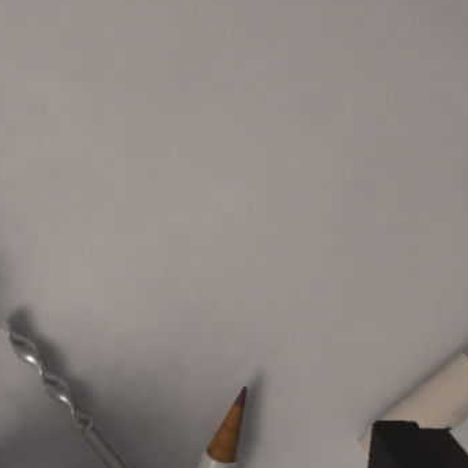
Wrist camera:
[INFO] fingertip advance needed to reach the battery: 12.1 cm
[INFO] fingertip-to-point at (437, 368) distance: 17.6 cm
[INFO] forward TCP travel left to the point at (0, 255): 15.7 cm
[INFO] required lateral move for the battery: right
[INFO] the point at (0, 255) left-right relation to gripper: left
